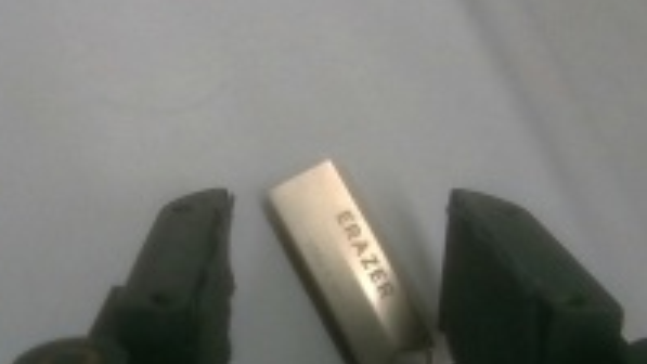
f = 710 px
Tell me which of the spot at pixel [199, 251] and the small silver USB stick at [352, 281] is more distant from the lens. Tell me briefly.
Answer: I think the small silver USB stick at [352, 281].
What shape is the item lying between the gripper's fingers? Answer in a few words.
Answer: A long rectangular bar
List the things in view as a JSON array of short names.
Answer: ["metallic bar with lettering", "left gripper finger", "right gripper finger", "grey surface"]
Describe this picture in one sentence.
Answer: A shiny metallic bar marked ERAZER lies on a plain grey surface between two dark gripper fingers.
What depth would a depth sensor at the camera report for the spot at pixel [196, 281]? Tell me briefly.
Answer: About 7 centimeters from the camera.
